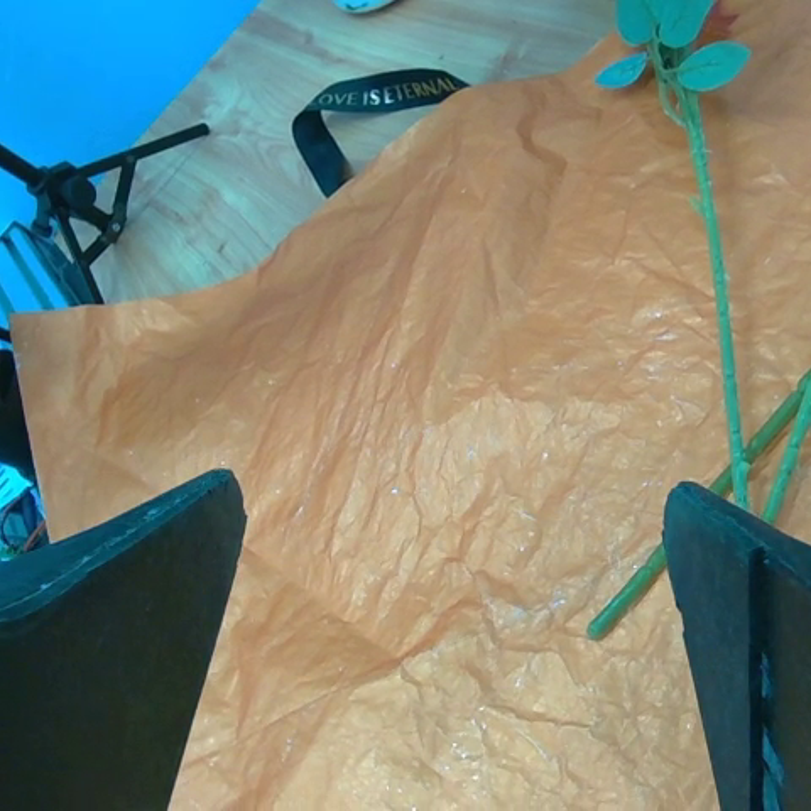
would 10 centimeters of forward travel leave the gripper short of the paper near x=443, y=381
yes
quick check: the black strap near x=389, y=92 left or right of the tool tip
left
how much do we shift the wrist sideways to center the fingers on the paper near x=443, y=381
left: 1.1 centimeters
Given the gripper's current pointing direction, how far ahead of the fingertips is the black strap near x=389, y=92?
36.9 centimeters
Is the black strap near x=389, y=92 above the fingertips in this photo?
yes
